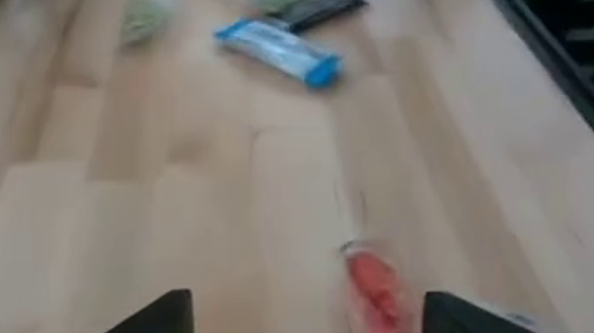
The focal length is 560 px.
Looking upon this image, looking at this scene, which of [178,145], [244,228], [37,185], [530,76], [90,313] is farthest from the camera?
[530,76]

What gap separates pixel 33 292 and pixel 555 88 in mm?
305

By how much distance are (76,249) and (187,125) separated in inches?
3.98

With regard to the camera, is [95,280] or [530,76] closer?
[95,280]

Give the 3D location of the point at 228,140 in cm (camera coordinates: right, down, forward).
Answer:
(-3.8, -1.4, 31.0)

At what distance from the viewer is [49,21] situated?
1.363ft

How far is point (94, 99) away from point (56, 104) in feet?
0.08

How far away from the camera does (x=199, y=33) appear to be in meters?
0.40

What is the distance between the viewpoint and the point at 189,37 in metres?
0.40

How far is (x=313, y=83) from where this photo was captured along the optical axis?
34.2cm

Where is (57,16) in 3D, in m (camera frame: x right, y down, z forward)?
(-0.182, -0.114, 0.422)

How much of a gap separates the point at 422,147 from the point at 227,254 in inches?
4.82

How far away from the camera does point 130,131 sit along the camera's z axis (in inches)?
12.44

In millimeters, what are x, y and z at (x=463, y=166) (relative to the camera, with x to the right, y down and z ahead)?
(84, 1, 293)

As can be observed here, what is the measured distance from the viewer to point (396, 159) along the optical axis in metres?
0.30

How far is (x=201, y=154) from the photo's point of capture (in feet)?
0.99

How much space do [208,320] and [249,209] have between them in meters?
0.06

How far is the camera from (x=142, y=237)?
25.6 cm

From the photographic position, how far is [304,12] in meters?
0.40

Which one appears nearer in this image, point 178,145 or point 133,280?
point 133,280

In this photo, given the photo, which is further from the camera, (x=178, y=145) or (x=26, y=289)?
(x=178, y=145)

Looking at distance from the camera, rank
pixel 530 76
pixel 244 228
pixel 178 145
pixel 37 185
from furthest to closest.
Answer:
pixel 530 76, pixel 178 145, pixel 37 185, pixel 244 228

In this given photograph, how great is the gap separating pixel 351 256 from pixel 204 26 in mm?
242
